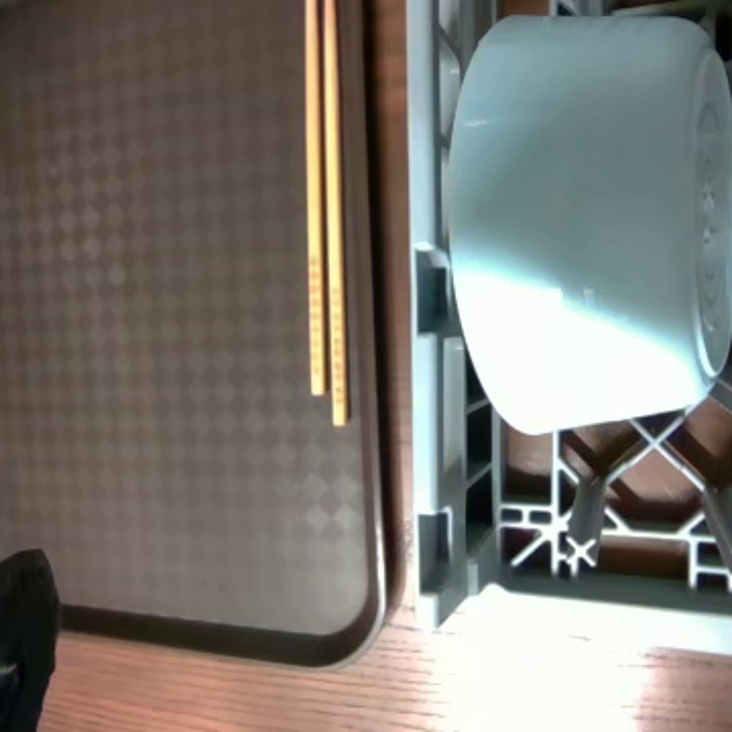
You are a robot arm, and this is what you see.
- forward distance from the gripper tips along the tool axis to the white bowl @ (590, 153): 2.9 inches.
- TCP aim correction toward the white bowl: 1.5 inches to the right, 2.1 inches up.
